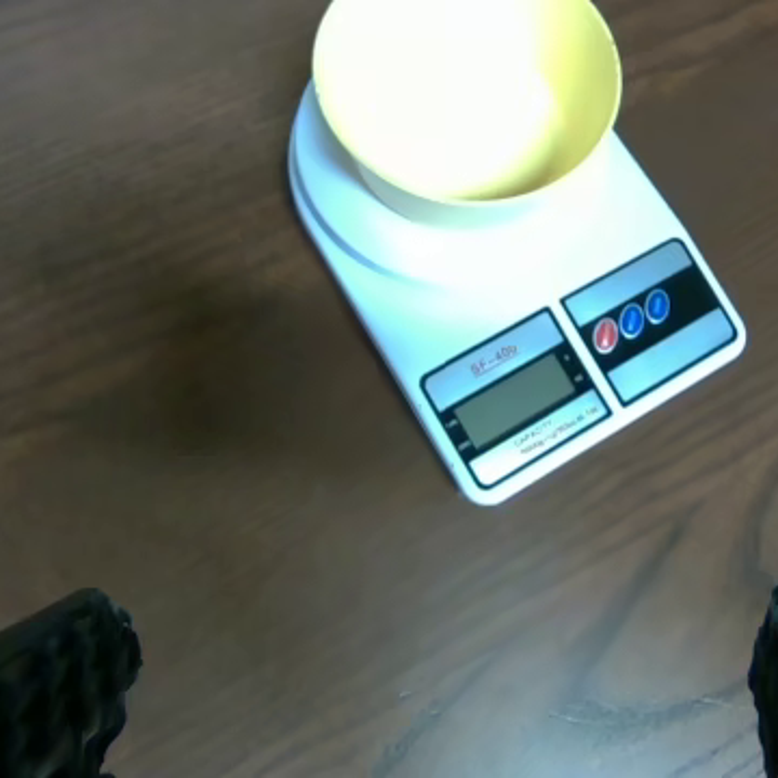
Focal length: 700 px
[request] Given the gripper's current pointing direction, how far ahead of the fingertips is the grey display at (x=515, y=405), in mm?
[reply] 196
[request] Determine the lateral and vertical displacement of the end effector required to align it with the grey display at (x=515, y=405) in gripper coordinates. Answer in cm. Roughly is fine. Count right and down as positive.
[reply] (3, 7)
